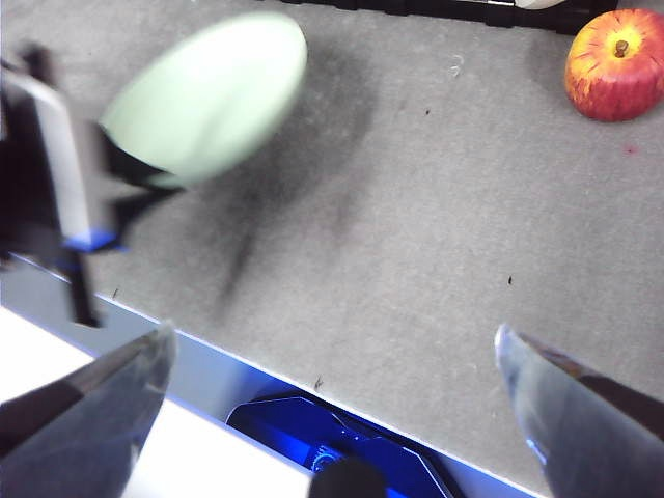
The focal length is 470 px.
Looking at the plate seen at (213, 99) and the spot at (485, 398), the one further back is the plate seen at (213, 99).
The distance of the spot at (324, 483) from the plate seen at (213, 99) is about 43.0 cm.
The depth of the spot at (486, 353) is 33.4 cm.
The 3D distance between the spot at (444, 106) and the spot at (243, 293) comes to 24.6 cm.
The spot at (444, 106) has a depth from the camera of 42.3 cm.
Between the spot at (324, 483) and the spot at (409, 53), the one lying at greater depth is the spot at (409, 53).
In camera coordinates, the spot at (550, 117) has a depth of 38.9 cm.
